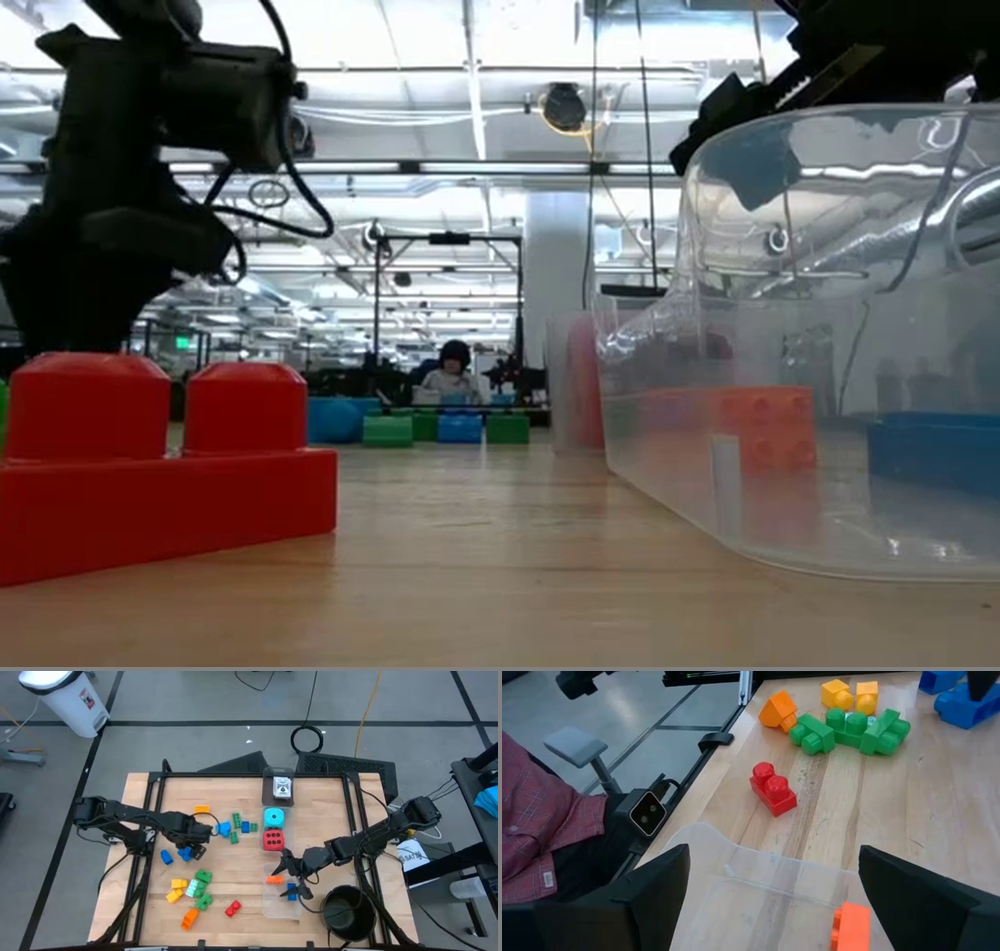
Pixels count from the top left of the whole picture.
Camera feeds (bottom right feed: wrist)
### How far left or right should I steer the arm to line up with the orange brick at (852, 928) (millimeters)? Answer in JSON. Count right as positive.
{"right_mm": 56}

### How far is the orange brick at (852, 928) in front of your fingers, counting only the gripper's forward direction (millimeters)? Answer in JSON.
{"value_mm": 32}

### from the fingertips, is the red brick at (773, 789) under 400mm away
Answer in JSON.
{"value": true}

